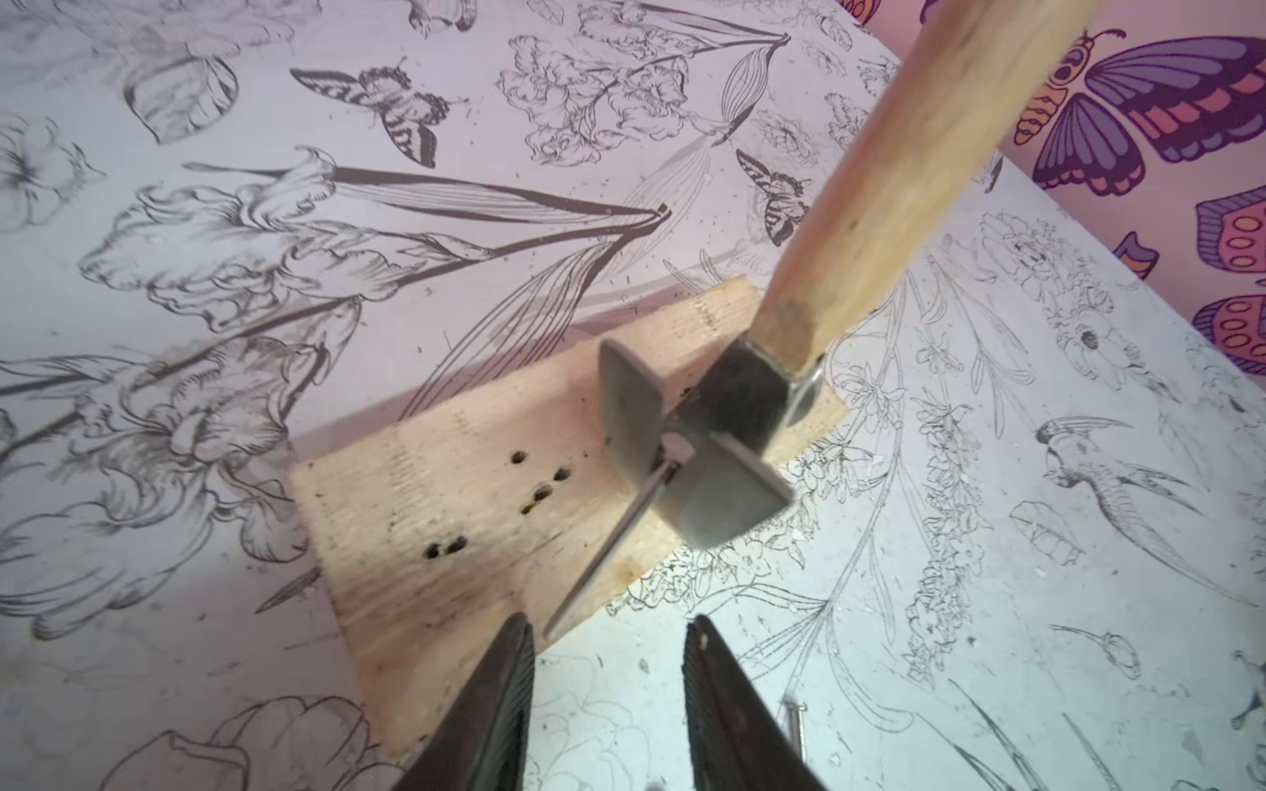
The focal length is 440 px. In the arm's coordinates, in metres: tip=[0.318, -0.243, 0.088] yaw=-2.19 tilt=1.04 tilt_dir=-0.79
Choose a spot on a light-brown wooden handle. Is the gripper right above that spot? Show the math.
Light-brown wooden handle: at (884, 193)
Going straight down, the gripper lands at: (553, 653)
Offset right in the image ≈ 0.033 m
Offset up in the image ≈ 0.064 m
Image right, in the arm's axes = (cos(yaw), sin(yaw)) = (cos(-2.19), sin(-2.19)) = (-0.580, -0.814)
Image up, in the arm's axes = (-sin(yaw), cos(yaw)) = (0.814, -0.580)
Move = offset right · image right + offset up · image up = 0.033 · (-0.580, -0.814) + 0.064 · (0.814, -0.580) = (0.033, -0.064) m
Target = tip + move = (0.318, -0.243) + (0.033, -0.064) = (0.351, -0.307) m
Length of the move = √(0.033² + (-0.064)²) = 0.072 m
Lined up (within 0.02 m)? 0.072 ≥ 0.02, so no
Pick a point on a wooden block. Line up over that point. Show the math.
Wooden block: at (439, 549)
Going straight down, the gripper lands at: (553, 653)
Offset right in the image ≈ -0.042 m
Offset up in the image ≈ 0.024 m
Image right, in the arm's axes = (cos(yaw), sin(yaw)) = (cos(-2.19), sin(-2.19)) = (-0.580, -0.814)
Image up, in the arm's axes = (-sin(yaw), cos(yaw)) = (0.814, -0.580)
Move = offset right · image right + offset up · image up = -0.042 · (-0.580, -0.814) + 0.024 · (0.814, -0.580) = (0.044, 0.020) m
Target = tip + move = (0.318, -0.243) + (0.044, 0.020) = (0.362, -0.223) m
Length of the move = √(0.044² + 0.020²) = 0.048 m
Lined up to begin with (within 0.02 m)? 0.048 ≥ 0.02, so no
